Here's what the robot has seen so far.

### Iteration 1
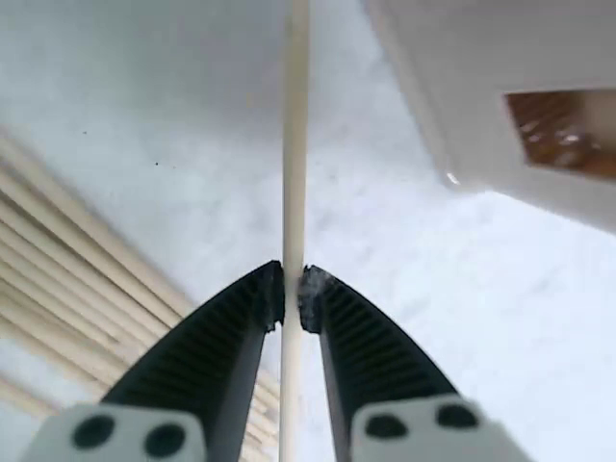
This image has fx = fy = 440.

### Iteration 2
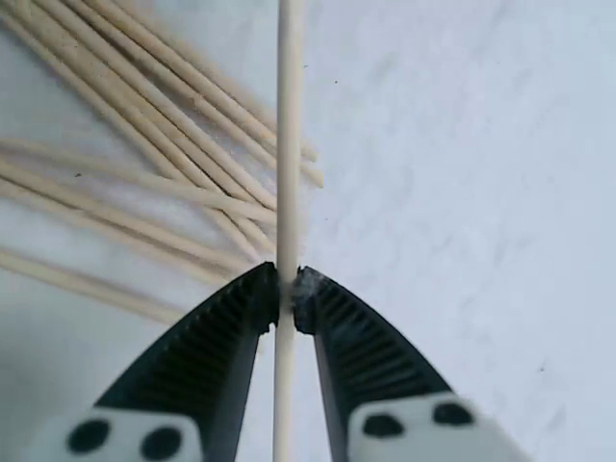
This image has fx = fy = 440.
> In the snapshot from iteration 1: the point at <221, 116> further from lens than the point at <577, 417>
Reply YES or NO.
NO
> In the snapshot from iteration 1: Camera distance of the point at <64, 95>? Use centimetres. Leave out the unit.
16.0
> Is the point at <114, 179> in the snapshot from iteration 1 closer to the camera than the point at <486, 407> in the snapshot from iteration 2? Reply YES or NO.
YES
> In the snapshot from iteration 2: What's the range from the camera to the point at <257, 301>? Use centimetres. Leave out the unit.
12.1
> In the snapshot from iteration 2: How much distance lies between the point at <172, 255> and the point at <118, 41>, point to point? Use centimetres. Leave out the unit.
8.8
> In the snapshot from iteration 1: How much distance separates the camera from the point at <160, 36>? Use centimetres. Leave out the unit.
16.1
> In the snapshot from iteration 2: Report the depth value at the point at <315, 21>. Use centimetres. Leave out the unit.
19.0
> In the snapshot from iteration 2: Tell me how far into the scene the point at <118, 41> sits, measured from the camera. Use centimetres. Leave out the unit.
17.3
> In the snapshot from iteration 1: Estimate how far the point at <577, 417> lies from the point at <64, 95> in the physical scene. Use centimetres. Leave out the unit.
28.5
